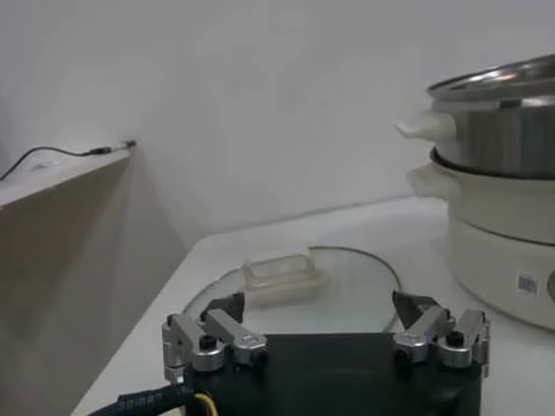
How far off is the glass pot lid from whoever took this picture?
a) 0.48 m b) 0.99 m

a

